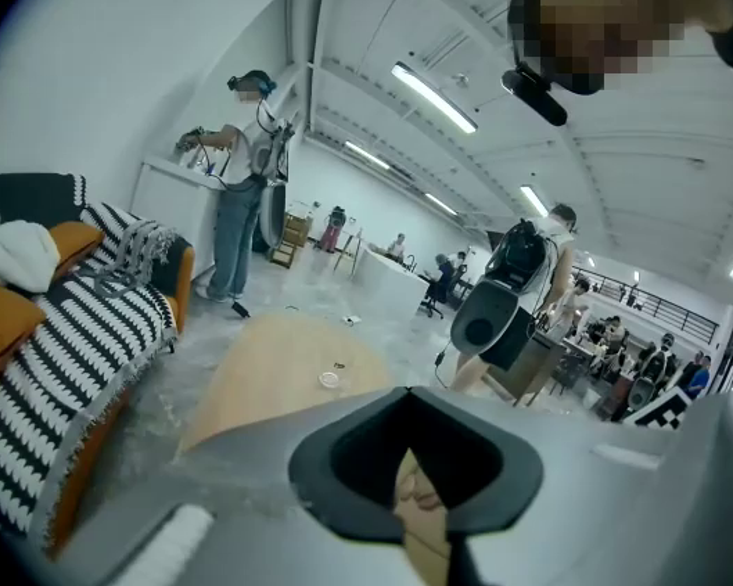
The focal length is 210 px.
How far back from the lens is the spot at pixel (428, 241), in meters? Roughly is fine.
About 4.50 meters from the camera.
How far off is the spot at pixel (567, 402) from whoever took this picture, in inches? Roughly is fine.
Roughly 76 inches from the viewpoint.
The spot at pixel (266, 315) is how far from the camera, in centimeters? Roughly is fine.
About 72 centimeters from the camera.
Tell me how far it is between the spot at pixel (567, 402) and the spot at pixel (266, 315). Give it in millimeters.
~3643 millimeters
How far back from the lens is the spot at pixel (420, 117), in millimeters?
Looks like 2480 millimeters.
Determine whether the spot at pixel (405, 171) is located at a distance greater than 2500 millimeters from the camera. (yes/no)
Yes
